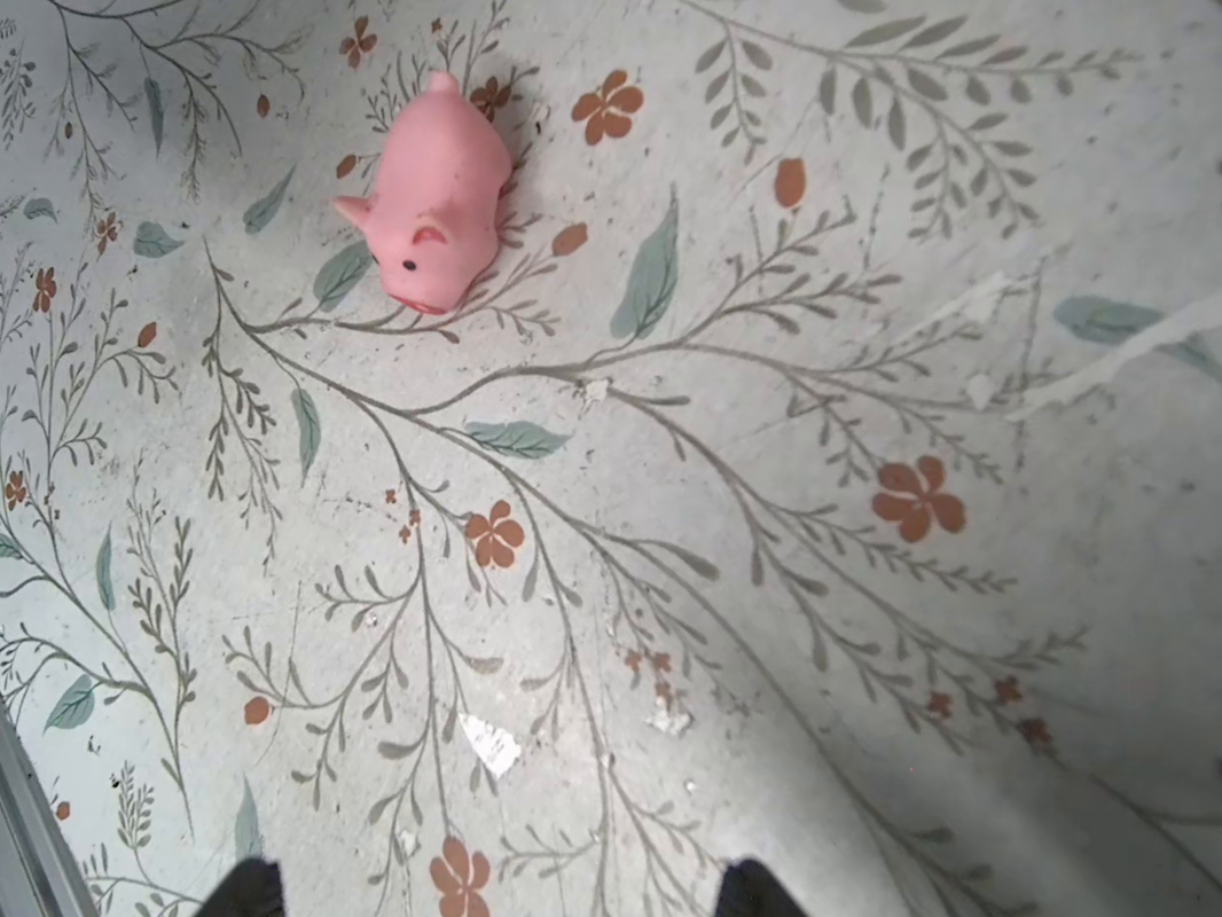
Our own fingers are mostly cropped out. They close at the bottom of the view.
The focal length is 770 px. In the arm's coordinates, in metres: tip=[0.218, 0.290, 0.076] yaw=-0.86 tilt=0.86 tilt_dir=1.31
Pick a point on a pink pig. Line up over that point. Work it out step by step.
Pink pig: at (444, 159)
Going straight down, the gripper lands at: (683, 801)
Gap right in the image ≈ -0.038 m
Gap up in the image ≈ 0.128 m
Image right, in the arm's axes = (cos(yaw), sin(yaw)) = (cos(-0.86), sin(-0.86)) = (0.652, -0.758)
Image up, in the arm's axes = (-sin(yaw), cos(yaw)) = (0.758, 0.652)
Move = gap right × image right + gap up × image up = -0.038 × (0.652, -0.758) + 0.128 × (0.758, 0.652) = (0.072, 0.112) m
New position = tip + move = (0.218, 0.290) + (0.072, 0.112) = (0.290, 0.402) m
Length of the move = √(0.072² + 0.112²) = 0.133 m
Lined up before moving (within 0.02 m)? 0.133 ≥ 0.02, so no
